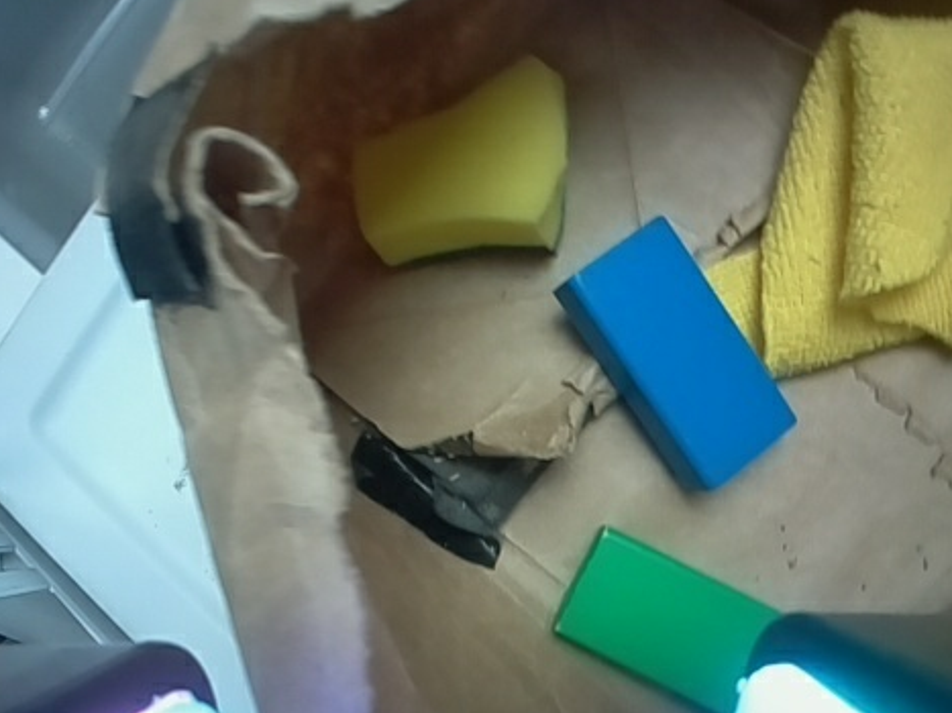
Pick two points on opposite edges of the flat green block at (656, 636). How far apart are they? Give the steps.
Physical span ~ 3.0 cm
Opposite edges: (636, 678), (692, 567)
Span in the image = sqrt((692 - 636)**2 + (678 - 567)**2) = 124 px
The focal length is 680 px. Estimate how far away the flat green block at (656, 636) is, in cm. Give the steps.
Depth = focal length * physical span / span in the image = 680 * 3.0 / 124 = 16.5 cm
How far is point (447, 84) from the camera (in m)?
0.19
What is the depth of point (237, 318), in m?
0.07
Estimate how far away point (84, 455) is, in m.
0.21
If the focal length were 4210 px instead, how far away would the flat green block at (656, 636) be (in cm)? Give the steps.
Depth = focal length * physical span / span in the image = 4210 * 3.0 / 124 = 101.9 cm
